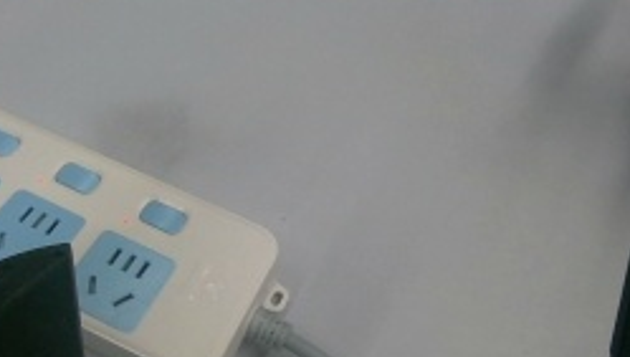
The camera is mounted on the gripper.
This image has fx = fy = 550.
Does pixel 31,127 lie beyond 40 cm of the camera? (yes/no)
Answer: No.
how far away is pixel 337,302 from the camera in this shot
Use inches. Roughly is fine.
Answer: 10 in.
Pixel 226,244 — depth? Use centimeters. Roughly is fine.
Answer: 22 cm.
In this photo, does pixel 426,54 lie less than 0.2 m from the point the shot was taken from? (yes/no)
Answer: No.
